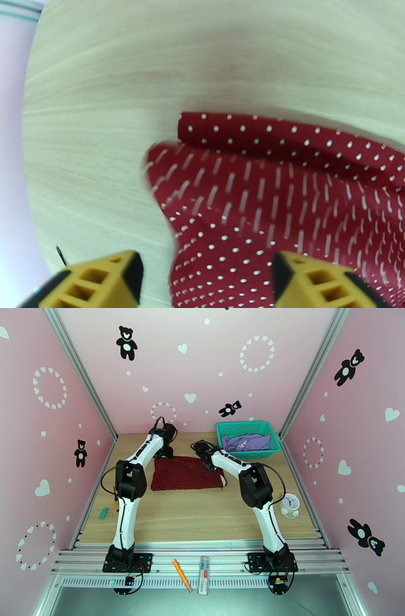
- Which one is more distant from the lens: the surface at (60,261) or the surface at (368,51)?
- The surface at (60,261).
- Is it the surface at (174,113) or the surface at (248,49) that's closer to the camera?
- The surface at (248,49).
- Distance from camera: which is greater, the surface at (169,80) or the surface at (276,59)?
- The surface at (169,80).
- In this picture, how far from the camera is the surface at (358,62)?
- 11.9 cm.
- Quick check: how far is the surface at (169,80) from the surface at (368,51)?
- 17.4 cm.
